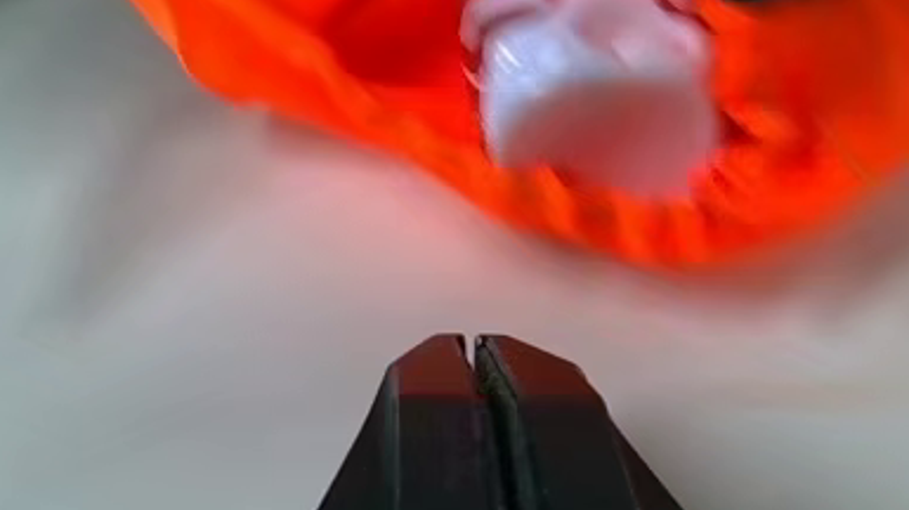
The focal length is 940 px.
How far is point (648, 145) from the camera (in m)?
0.119
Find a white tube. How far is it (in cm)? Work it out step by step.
Location: (584, 55)
Opposite edges: (469, 61), (703, 30)
Apparent size = √((703 - 469)² + (61 - 30)²) = 236 px
True size ≈ 3.1 cm
Distance from the camera = focal length · true size / apparent size = 940 · 3.1 / 236 = 12.3 cm
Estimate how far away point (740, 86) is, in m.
0.113
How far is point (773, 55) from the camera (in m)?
0.111
